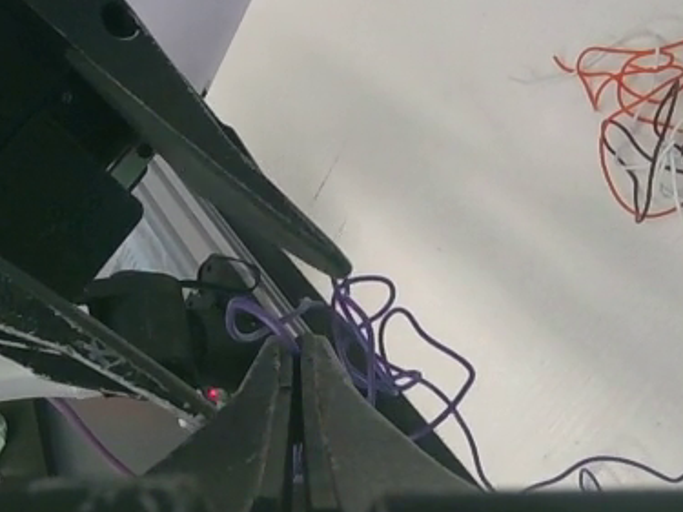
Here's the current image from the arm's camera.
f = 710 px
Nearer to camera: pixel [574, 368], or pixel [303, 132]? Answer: pixel [574, 368]
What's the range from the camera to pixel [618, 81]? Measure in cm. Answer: 40
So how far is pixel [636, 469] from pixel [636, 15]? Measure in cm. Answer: 24
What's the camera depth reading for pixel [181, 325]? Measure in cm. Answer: 49
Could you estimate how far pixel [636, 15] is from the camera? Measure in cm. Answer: 40
